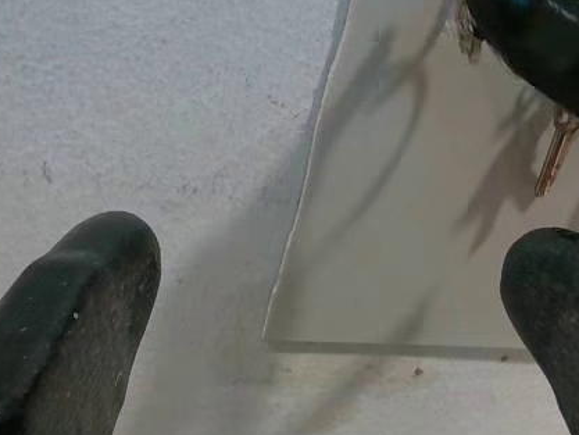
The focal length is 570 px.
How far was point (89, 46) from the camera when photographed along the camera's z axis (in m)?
0.200

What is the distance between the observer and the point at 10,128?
203mm

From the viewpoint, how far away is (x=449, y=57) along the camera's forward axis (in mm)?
236

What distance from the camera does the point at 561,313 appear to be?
0.281 ft

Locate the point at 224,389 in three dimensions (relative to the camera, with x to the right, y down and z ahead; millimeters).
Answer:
(-31, 82, 276)

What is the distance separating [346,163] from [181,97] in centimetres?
7.5

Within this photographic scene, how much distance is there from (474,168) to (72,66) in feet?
0.577

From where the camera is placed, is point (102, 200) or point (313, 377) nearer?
point (102, 200)

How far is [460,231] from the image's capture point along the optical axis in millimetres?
273

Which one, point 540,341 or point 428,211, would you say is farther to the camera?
point 428,211

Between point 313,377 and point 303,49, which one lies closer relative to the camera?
point 303,49

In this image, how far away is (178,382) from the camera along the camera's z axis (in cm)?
26.7

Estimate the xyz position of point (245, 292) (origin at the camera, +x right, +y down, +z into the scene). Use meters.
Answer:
(-0.020, 0.033, 0.257)

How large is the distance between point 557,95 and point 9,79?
18.6cm

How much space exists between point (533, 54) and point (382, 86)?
6.9cm

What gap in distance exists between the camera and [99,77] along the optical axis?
0.205 meters

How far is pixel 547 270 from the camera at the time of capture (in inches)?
3.59

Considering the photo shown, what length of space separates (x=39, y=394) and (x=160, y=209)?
175 mm

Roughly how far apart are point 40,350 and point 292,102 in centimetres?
17.9

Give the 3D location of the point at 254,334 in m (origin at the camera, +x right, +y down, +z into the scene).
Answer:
(-0.016, 0.054, 0.268)

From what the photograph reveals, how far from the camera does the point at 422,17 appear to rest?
22.7 cm

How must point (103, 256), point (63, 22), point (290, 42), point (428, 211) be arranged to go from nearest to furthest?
point (103, 256) < point (63, 22) < point (290, 42) < point (428, 211)

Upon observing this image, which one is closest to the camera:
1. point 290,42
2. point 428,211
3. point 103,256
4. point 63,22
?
point 103,256
